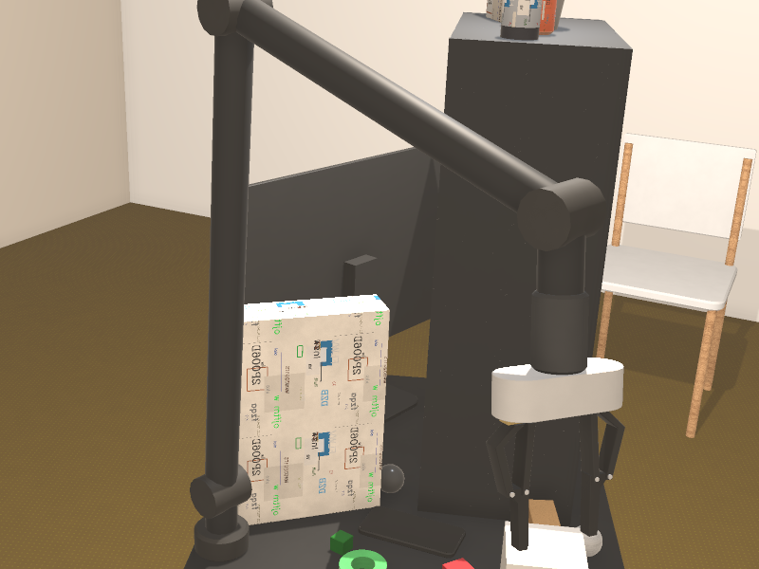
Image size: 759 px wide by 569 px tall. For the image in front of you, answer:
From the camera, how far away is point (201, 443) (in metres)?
2.912

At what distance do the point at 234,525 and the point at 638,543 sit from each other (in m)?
1.541

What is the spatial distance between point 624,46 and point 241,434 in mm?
704

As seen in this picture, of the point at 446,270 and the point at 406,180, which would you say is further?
the point at 406,180

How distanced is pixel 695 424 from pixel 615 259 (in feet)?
1.945

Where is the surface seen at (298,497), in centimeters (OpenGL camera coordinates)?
(-11.5, -30.2, -138.4)

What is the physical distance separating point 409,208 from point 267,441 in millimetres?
543

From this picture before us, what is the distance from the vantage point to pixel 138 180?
5.190 meters

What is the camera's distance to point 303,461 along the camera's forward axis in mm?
1365

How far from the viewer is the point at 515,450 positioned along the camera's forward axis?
2.944 feet

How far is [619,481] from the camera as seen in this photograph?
281.4 centimetres

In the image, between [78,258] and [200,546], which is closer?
[200,546]

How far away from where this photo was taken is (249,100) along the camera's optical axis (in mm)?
1085

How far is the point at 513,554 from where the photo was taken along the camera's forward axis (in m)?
1.199

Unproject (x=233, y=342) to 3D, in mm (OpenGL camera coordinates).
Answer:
(-177, -71, -1191)

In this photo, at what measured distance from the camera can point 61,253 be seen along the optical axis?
443.7 centimetres

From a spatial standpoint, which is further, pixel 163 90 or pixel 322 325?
pixel 163 90

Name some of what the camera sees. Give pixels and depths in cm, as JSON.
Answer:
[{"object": "ball", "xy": [391, 478], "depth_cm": 144.5}]
